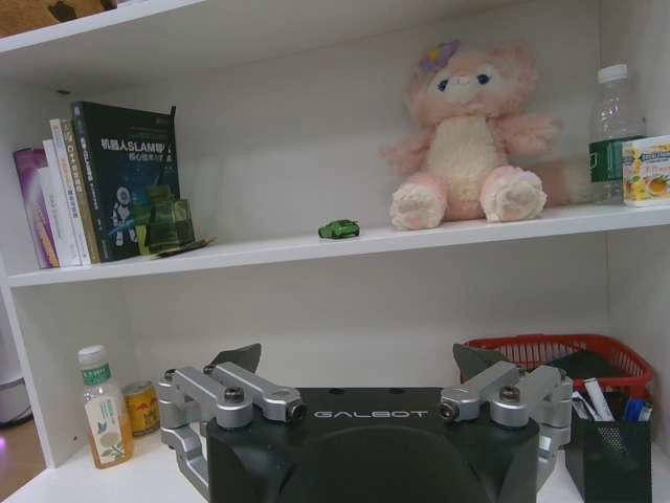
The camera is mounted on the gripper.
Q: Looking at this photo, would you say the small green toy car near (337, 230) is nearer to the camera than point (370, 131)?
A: yes
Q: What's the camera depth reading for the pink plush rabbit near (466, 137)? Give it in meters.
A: 0.588 metres
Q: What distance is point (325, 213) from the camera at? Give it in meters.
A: 0.781 metres
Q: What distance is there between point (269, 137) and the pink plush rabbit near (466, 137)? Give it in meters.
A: 0.371 metres
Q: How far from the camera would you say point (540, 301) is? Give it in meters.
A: 0.727 metres
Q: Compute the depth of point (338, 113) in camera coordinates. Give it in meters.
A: 0.743 metres
